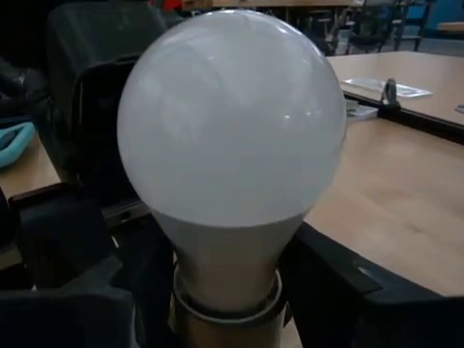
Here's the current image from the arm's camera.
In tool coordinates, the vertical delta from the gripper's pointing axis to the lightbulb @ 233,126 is 4.4 cm up.
